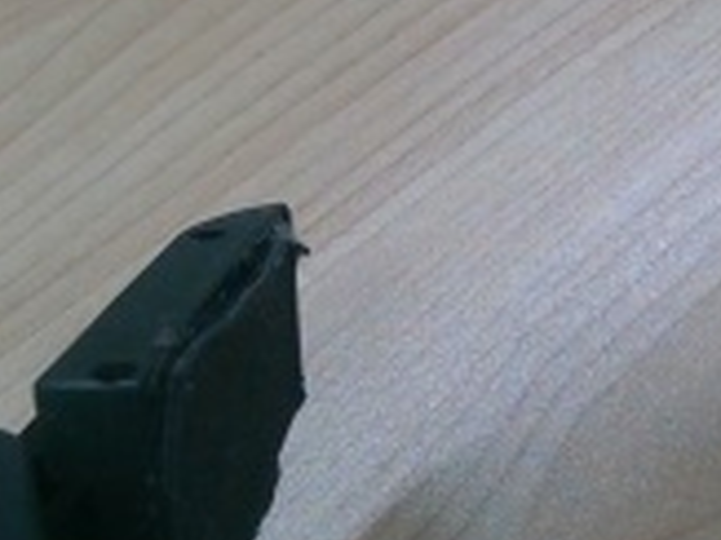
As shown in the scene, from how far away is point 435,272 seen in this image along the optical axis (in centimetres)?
13.8

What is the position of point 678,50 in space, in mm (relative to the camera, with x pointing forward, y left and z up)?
(151, -52, 36)

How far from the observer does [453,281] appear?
0.449 ft

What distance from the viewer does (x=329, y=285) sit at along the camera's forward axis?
14.0 centimetres

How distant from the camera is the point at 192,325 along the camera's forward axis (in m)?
0.081

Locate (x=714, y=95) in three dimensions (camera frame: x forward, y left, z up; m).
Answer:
(0.145, -0.056, 0.028)

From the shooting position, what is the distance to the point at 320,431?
12.9 centimetres

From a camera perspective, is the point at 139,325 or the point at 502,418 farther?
the point at 502,418

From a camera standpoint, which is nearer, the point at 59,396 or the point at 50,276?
the point at 59,396

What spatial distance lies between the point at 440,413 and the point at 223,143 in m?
0.060

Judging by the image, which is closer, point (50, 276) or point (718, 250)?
point (718, 250)

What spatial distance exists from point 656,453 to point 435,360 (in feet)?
0.104

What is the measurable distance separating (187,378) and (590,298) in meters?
0.070

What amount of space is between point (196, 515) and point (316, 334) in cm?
5.9

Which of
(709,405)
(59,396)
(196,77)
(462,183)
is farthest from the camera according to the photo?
(196,77)

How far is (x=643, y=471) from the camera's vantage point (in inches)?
4.59

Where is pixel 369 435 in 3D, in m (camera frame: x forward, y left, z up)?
(0.127, -0.002, -0.021)

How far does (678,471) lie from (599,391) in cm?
1.4

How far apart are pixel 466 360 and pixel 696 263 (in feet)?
0.115

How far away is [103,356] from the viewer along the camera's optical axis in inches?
3.02

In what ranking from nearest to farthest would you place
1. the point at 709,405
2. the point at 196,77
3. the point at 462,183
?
the point at 709,405
the point at 462,183
the point at 196,77

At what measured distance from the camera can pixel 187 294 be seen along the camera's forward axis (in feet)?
0.280

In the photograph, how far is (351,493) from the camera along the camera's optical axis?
4.86 inches
